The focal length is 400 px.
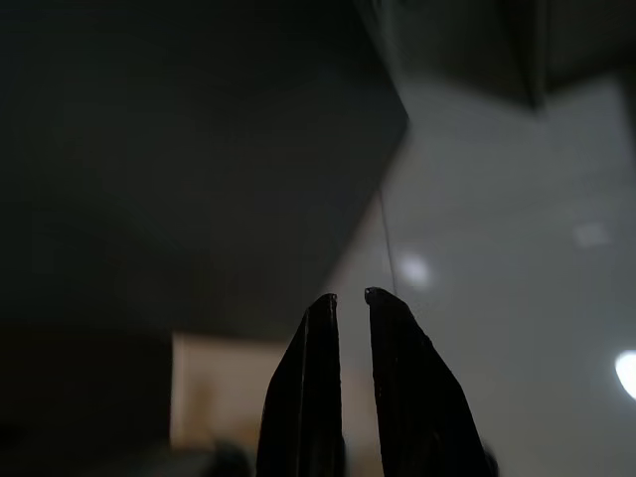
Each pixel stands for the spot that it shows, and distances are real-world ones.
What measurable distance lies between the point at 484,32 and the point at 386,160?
0.39 meters

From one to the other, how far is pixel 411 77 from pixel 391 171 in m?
0.24

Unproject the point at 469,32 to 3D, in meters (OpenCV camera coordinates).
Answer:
(0.349, -0.466, 0.927)

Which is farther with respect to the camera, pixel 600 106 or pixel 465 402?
pixel 600 106

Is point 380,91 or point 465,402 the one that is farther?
point 380,91

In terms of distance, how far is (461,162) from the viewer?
33.66 inches

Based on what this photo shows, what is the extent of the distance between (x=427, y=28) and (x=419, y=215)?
0.44m

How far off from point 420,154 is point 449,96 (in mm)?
149

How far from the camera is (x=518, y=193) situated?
82.1 cm

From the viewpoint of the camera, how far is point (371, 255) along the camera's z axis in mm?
883

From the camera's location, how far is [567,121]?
2.699 feet

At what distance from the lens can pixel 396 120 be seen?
0.81m

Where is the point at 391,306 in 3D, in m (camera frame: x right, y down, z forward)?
(0.016, 0.016, 0.090)

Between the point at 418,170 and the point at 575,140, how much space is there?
31.7 cm

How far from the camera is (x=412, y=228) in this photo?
2.830 feet

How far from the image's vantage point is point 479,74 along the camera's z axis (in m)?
0.89

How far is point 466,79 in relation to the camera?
2.945 ft

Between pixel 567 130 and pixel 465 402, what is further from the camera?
pixel 567 130

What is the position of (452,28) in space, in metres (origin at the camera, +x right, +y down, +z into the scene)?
(0.299, -0.458, 0.894)

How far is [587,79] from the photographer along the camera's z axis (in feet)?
2.64
